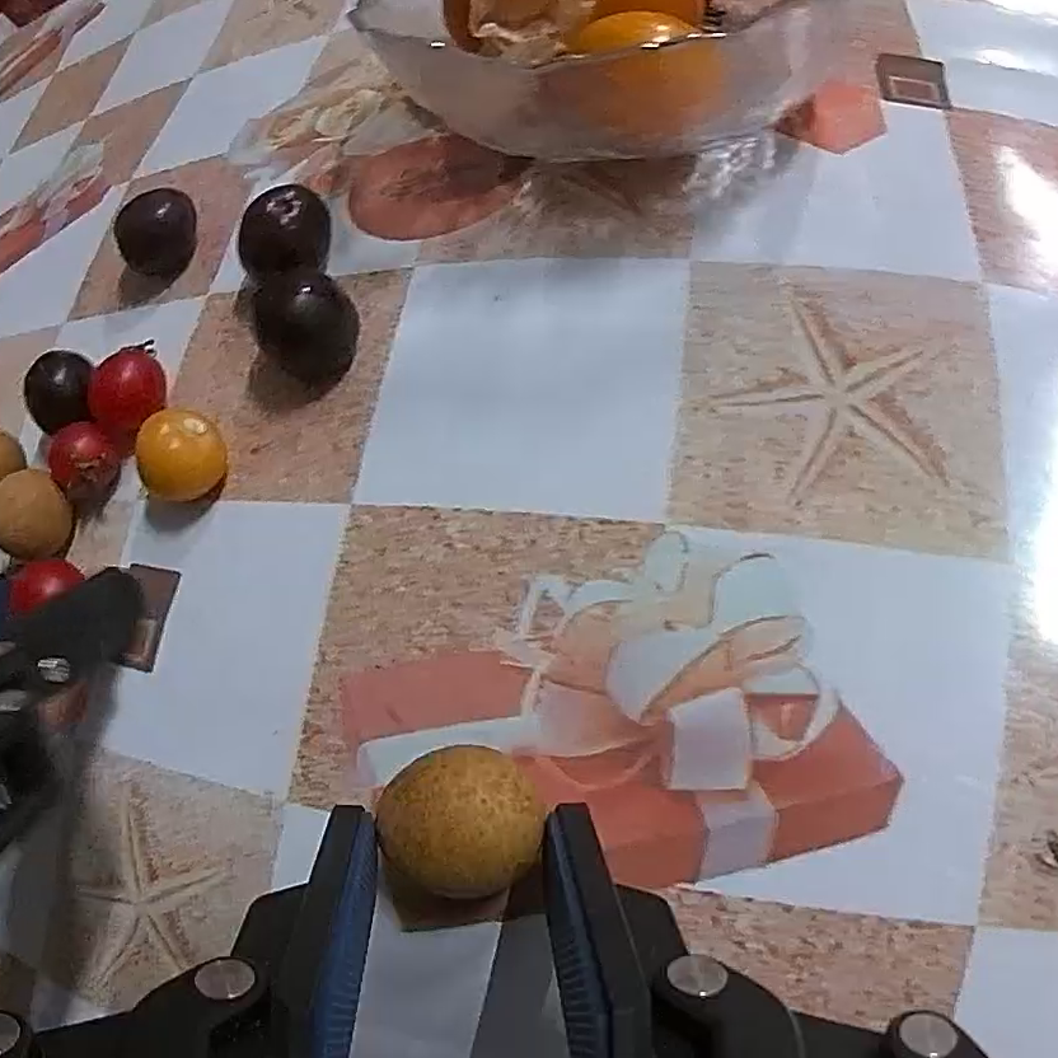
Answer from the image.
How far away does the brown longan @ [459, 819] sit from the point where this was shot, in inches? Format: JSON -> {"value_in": 4}
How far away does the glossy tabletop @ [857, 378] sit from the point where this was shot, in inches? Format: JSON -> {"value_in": 5}
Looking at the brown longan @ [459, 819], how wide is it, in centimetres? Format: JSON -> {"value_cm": 3}
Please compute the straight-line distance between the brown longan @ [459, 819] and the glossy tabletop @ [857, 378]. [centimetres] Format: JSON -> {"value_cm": 11}
